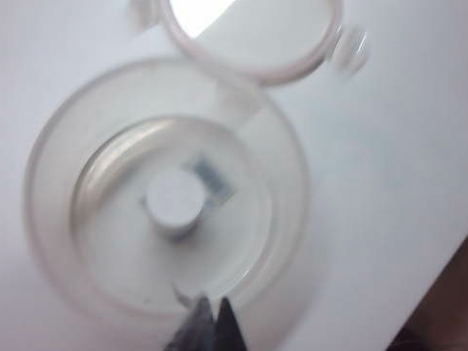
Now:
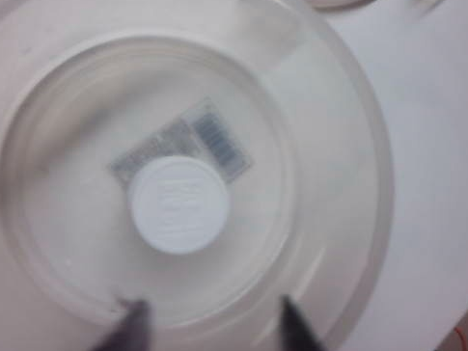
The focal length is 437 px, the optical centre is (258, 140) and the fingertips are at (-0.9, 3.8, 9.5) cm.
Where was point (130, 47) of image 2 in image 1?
[150, 123]
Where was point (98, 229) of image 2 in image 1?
[134, 242]
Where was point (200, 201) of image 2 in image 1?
[190, 194]
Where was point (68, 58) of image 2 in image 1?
[112, 134]
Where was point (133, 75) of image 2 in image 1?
[153, 140]
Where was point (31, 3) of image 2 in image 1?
[85, 101]
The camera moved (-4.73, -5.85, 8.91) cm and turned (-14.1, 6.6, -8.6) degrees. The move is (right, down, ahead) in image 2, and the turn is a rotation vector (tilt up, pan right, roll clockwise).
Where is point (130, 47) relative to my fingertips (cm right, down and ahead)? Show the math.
In image 1: (150, 123)
Lens distortion: small
Without the rotation = (150, 123) rotated by (14.1, -6.6, 8.6) degrees = (101, -12)
Parallax in y = -12 − 47 = -59 px
Pixels from centre = -12 − 140 = -152 px
Depth = (focal length × move down − pixels from centre × move ahead) ÷ parallax = (437 × (-5.85) − (-152) × 8.91) ÷ (-59) = (-2556.45 − (-1354.32)) ÷ (-59) = -1202.13 ÷ (-59) = 20.4 cm
Right of the camera = (x − centre x) × depth ÷ focal length = (130 − 258) × 20.4 ÷ 437 = -6.0 cm
Down from the camera = (y − centre y) × depth ÷ focal length = (47 − 140) × 20.4 ÷ 437 = -4.3 cm
From the fingertips = (right, down, depth) − fingertips = (-6.0, -4.3, 20.4) − (-0.9, 3.8, 9.5) = (-5.1, -8.1, 10.9) cm
Between the fingers? no
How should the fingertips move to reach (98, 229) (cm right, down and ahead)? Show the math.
In image 1: (134, 242)
Lens distortion: small
Without the rotation = (134, 242) rotated by (14.1, -6.6, 8.6) degrees = (75, 111)
Parallax in y = 111 − 229 = -118 px
Pixels from centre = 111 − 140 = -29 px
Depth = (focal length × move down − pixels from centre × move ahead) ÷ parallax = (437 × (-5.85) − (-29) × 8.91) ÷ (-118) = (-2556.45 − (-258.39)) ÷ (-118) = -2298.06 ÷ (-118) = 19.5 cm
Right of the camera = (x − centre x) × depth ÷ focal length = (98 − 258) × 19.5 ÷ 437 = -7.1 cm
Down from the camera = (y − centre y) × depth ÷ focal length = (229 − 140) × 19.5 ÷ 437 = 4.0 cm
From the fingertips = (right, down, depth) − fingertips = (-7.1, 4.0, 19.5) − (-0.9, 3.8, 9.5) = (-6.2, 0.2, 10.0) cm
Between the fingers? no
